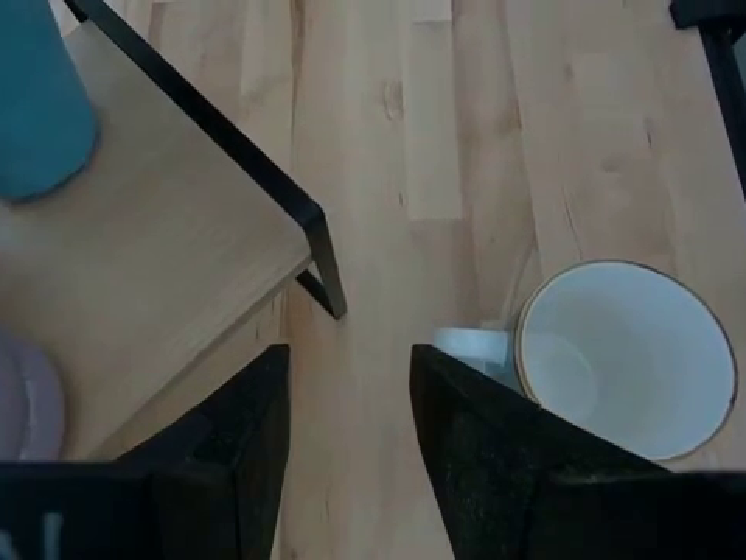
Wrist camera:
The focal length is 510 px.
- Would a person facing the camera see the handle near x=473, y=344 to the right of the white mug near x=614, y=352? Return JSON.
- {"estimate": "yes"}
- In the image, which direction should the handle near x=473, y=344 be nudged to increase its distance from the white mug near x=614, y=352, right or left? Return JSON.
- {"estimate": "left"}
